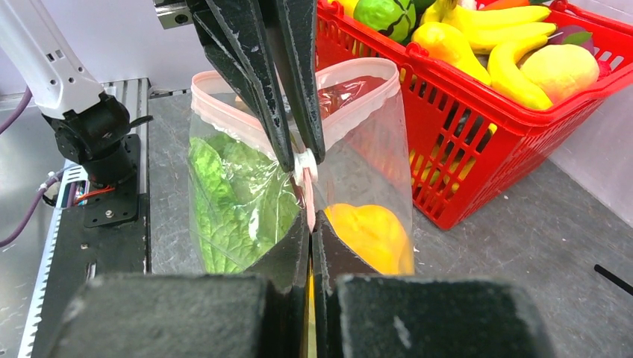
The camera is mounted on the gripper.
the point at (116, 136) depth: 0.443 m.
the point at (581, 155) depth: 0.567 m.
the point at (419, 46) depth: 0.342 m.
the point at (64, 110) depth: 0.382 m.
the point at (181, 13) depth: 0.152 m.
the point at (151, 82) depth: 0.744 m.
